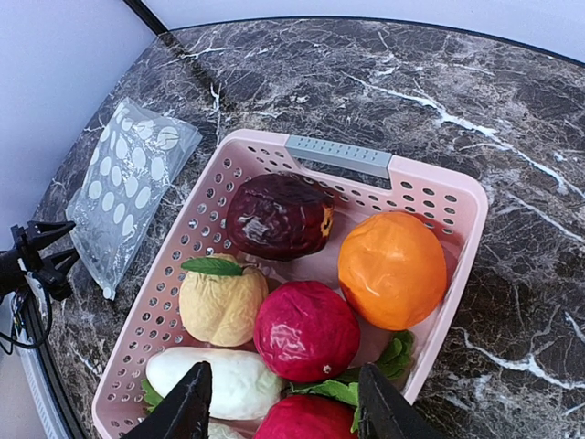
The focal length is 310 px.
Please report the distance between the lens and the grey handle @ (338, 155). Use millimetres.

200mm.

